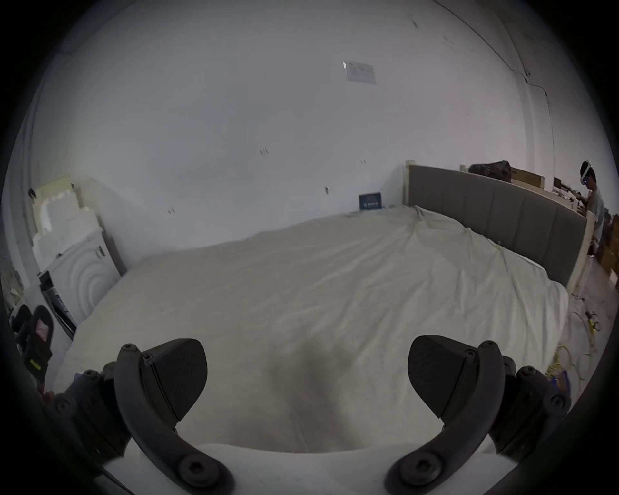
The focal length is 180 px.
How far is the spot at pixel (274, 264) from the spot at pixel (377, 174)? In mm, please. About 932 millimeters.
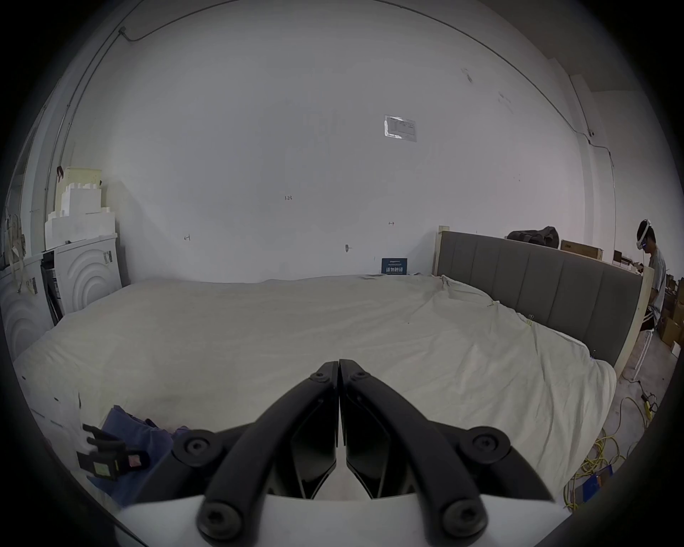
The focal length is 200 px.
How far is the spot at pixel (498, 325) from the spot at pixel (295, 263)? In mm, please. About 1036 millimeters.
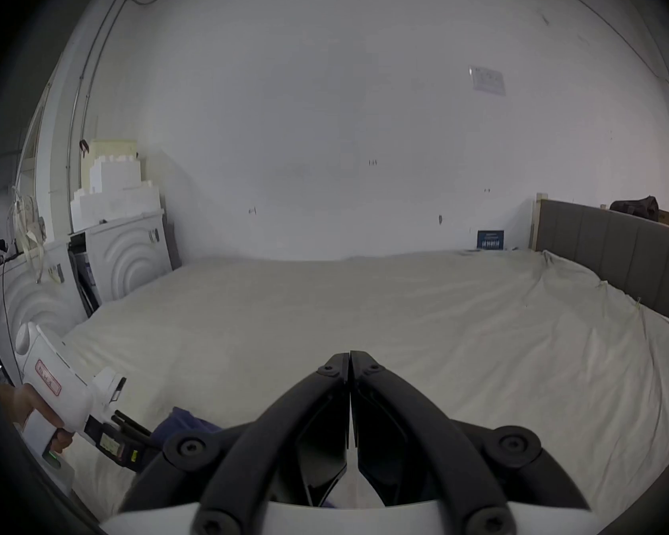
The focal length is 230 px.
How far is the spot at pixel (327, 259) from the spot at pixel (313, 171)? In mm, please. About 456 millimeters.
